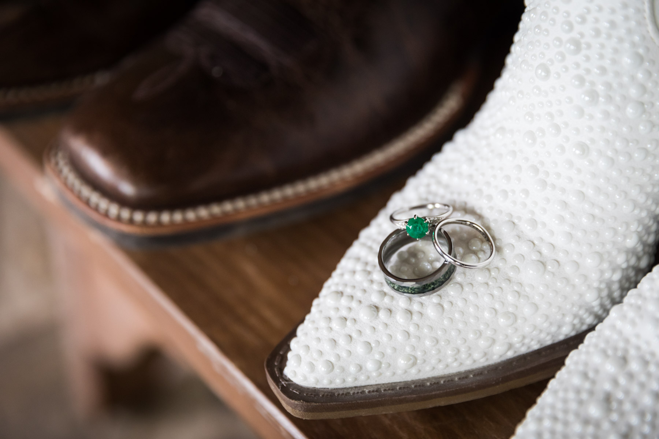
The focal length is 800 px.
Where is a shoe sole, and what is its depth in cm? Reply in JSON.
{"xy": [252, 203], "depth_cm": 30.3}
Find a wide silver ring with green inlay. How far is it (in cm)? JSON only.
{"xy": [418, 282], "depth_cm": 23.0}
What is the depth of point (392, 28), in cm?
30.9
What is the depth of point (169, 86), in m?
0.305
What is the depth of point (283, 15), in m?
0.313
